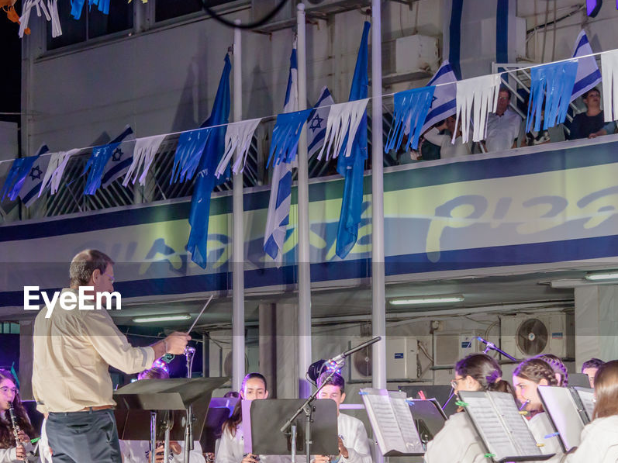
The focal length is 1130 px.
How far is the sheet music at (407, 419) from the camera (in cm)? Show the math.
Opposite edges: (398, 391), (416, 455)
True size ≈ 35.3 cm
Apparent size = √((416 - 398)² + (455 - 391)²) = 66 px
Depth = focal length · true size / apparent size = 1130 · 35.3 / 66 = 604.4 cm
